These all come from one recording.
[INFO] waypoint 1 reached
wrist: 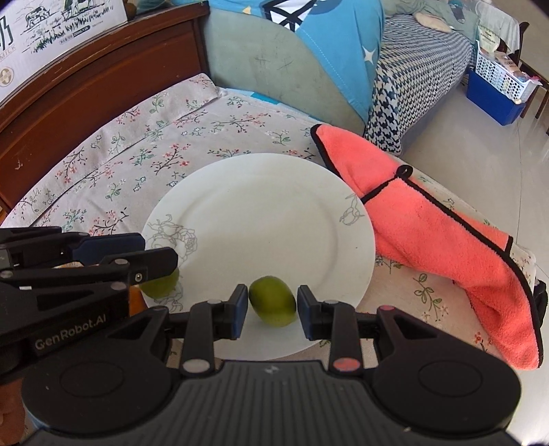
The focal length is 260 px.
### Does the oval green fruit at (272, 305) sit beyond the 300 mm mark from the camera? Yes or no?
no

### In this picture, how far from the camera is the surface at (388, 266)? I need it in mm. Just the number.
205

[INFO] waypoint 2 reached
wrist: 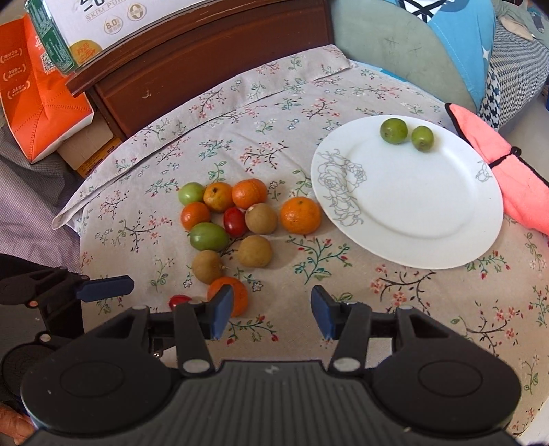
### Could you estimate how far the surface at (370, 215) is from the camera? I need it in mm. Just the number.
214

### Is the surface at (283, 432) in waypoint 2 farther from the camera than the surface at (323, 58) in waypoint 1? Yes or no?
no

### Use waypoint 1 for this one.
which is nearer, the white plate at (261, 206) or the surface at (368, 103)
white plate at (261, 206)

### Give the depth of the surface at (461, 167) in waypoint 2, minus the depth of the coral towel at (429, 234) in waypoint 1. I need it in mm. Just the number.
32

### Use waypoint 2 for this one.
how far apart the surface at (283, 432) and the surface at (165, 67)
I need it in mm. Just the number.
429

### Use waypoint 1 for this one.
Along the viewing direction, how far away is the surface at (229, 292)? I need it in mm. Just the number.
196

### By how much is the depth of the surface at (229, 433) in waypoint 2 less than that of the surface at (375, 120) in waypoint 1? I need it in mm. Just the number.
345

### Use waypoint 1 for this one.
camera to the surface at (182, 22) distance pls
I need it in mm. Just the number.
313

